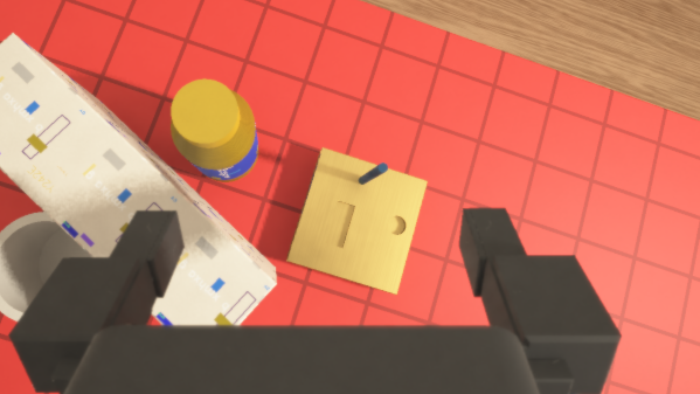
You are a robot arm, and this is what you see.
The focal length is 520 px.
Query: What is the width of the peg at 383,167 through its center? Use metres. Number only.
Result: 0.005
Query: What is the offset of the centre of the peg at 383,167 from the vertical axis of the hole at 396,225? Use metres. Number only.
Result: 0.035
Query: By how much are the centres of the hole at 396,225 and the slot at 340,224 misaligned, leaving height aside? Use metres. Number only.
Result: 0.036
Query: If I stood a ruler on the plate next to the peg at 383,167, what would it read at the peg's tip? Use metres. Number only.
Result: 0.063
